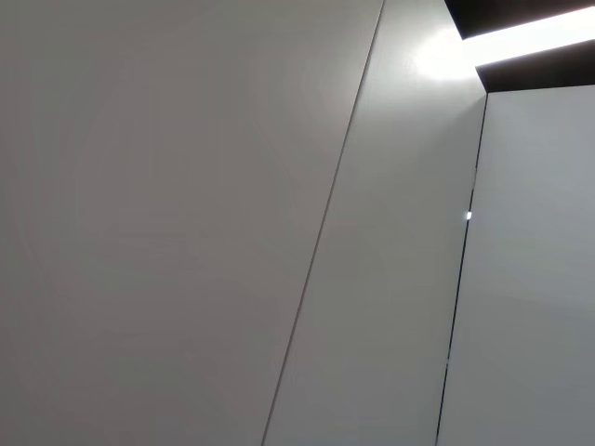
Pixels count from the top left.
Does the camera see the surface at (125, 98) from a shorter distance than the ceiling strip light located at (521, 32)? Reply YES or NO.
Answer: YES.
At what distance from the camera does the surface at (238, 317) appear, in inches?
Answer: 19.4
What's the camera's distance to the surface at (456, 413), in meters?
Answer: 0.881
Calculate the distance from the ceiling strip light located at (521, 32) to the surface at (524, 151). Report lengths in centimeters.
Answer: 140.1
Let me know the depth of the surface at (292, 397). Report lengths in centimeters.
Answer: 56.3
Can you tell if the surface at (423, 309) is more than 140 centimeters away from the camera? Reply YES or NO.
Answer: NO.
